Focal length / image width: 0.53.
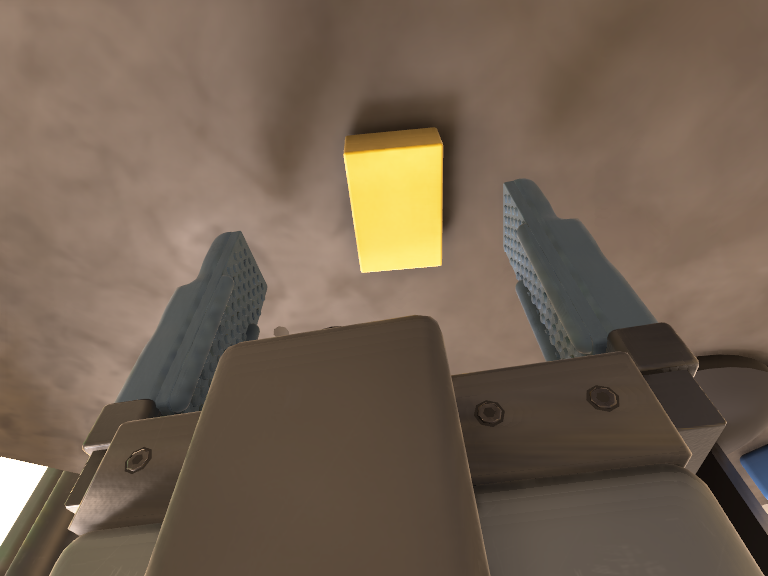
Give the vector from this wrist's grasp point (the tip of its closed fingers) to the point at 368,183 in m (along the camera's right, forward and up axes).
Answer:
(-0.003, 0.000, 0.021)

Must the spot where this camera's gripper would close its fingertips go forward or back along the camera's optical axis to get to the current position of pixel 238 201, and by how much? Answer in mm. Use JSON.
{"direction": "forward", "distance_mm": 22}

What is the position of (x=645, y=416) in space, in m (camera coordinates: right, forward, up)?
(0.039, 0.062, -0.019)

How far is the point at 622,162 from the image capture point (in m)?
0.174

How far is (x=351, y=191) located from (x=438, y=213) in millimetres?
36

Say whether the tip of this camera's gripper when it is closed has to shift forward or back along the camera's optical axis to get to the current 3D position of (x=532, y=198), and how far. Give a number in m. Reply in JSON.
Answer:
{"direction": "back", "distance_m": 0.026}

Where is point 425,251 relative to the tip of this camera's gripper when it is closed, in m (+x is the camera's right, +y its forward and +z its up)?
(0.021, 0.021, -0.003)

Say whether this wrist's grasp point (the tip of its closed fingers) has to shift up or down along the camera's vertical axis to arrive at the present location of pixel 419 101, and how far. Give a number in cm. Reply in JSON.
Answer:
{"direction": "up", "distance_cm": 5.1}

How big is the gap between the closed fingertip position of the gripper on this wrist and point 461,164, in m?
0.050

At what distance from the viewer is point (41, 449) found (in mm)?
298

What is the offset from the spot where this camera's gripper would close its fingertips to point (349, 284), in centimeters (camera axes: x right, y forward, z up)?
(-1.4, 5.4, -1.7)

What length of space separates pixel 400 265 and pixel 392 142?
5.3cm

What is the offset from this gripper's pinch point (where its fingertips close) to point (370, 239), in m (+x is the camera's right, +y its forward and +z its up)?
(-0.003, 0.016, 0.001)

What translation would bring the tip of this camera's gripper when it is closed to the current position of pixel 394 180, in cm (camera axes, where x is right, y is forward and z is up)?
(0.7, -0.1, 2.2)

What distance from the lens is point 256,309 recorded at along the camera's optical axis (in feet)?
0.507

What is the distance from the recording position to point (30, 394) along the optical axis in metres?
0.258

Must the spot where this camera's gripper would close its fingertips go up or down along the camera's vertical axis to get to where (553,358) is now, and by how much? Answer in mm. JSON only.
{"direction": "down", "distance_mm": 38}

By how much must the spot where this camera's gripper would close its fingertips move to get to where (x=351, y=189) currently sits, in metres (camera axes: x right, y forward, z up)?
(-0.009, 0.001, 0.019)

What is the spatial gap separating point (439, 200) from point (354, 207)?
0.033m

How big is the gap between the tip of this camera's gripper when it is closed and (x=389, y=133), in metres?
0.041
